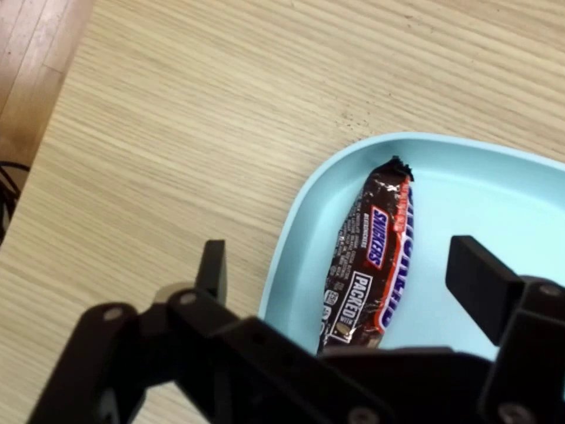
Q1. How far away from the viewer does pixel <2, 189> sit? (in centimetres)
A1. 47.7 centimetres, roughly.

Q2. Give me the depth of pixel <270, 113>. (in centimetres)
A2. 25.3 centimetres, roughly.

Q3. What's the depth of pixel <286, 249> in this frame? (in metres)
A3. About 0.238 metres.

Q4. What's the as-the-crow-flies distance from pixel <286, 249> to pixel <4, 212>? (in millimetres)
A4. approx 429 millimetres

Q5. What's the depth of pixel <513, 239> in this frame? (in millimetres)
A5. I'd estimate 242 millimetres.

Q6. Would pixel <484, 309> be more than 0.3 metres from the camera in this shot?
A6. No.

